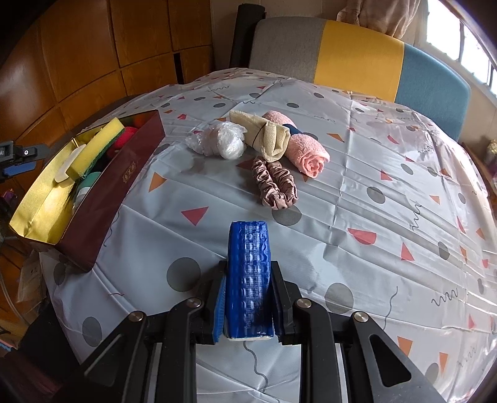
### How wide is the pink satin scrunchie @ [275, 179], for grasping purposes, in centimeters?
approximately 4.0 cm

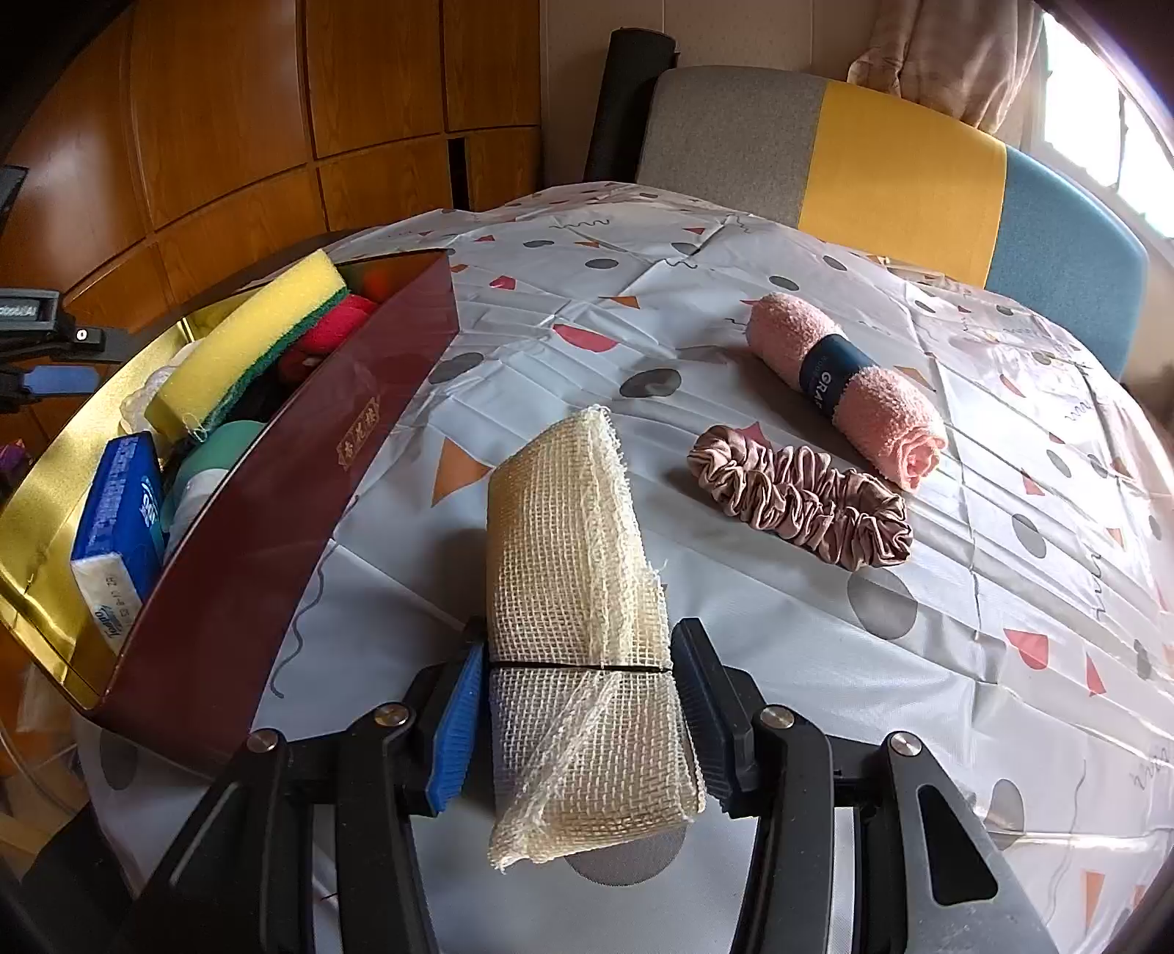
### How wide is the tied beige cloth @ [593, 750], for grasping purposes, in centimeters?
approximately 4.1 cm

